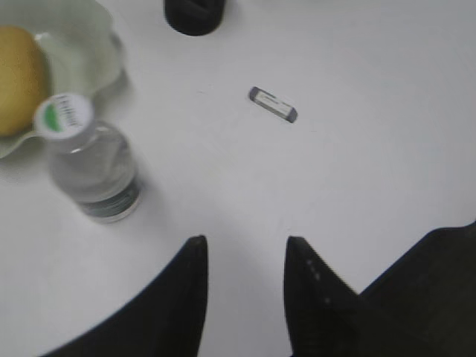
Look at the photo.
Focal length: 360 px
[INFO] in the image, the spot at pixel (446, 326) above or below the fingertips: Below
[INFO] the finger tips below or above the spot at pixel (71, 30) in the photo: Below
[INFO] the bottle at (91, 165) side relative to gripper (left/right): Left
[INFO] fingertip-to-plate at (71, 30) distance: 390 millimeters
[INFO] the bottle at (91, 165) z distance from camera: 250 millimeters
